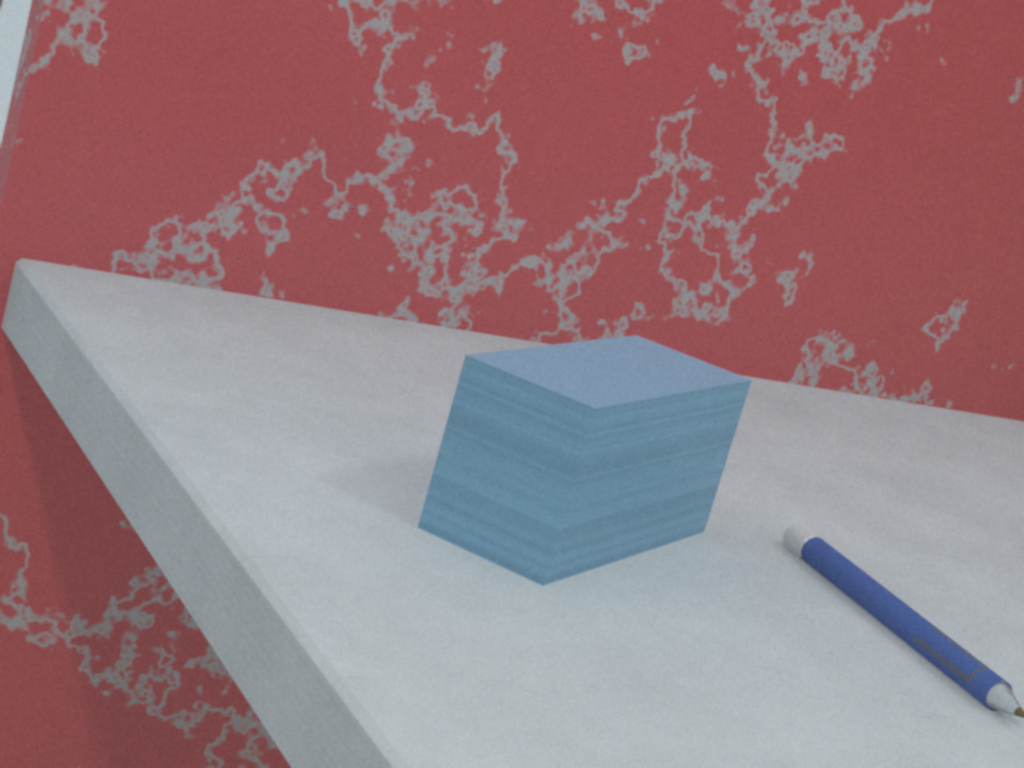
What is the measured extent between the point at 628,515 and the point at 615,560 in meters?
0.015

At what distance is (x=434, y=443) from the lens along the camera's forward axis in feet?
2.172

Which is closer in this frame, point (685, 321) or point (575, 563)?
point (575, 563)

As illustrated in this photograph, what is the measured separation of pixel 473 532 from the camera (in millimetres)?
562

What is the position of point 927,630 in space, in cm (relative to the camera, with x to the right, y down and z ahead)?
(12.2, 7.3, 58.2)

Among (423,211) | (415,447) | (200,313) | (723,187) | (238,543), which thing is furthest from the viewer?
(723,187)

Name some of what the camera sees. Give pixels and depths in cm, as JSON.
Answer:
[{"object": "pen", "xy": [904, 621], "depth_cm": 59.0}]

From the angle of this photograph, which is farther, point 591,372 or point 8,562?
point 8,562

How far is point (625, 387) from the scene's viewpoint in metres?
0.575

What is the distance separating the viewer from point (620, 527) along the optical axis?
0.586m

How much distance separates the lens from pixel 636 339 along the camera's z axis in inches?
25.52

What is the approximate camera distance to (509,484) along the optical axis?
0.555 m

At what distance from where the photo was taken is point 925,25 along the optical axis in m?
0.892

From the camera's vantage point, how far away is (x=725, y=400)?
0.622m

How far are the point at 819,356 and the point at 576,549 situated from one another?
391 millimetres

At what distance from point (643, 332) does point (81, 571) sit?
0.873 ft

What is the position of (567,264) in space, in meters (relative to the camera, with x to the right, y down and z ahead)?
(0.024, -0.052, 0.854)

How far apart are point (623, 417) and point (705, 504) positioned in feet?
0.301
